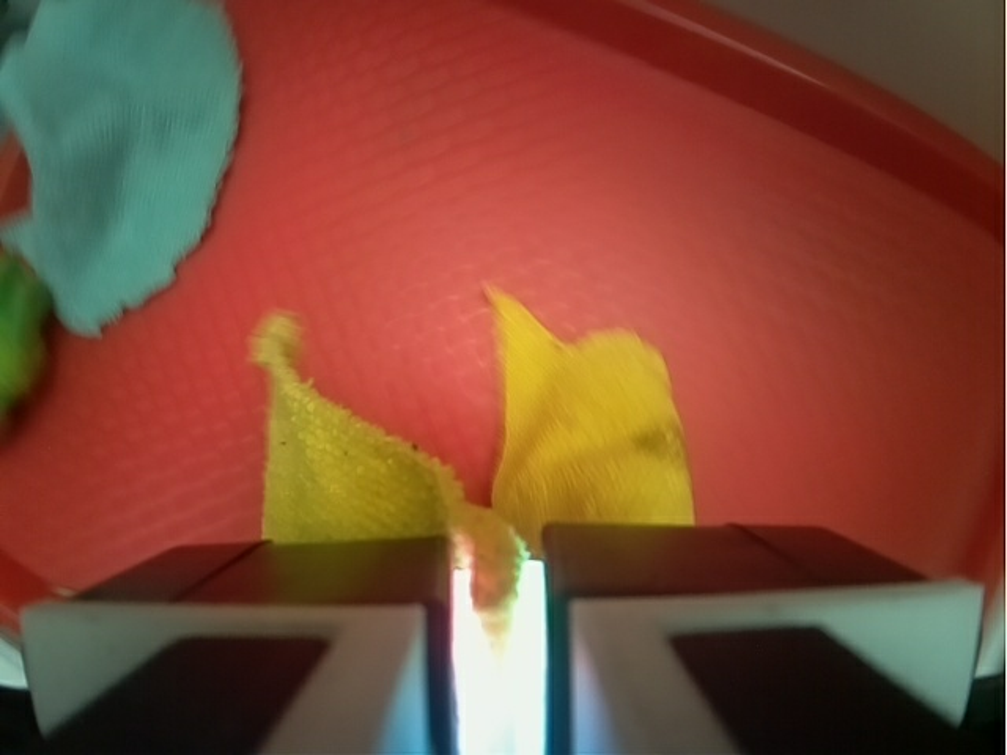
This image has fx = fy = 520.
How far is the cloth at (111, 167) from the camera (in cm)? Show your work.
Real size ≈ 6.4 cm
Edges: (32, 167), (225, 167)
Size in the image = 225 - 32 = 193 px
Depth = focal length · real size / size in the image = 520 · 6.4 / 193 = 17.2 cm
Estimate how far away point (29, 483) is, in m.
0.182
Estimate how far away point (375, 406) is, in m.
0.180
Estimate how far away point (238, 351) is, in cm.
18.1
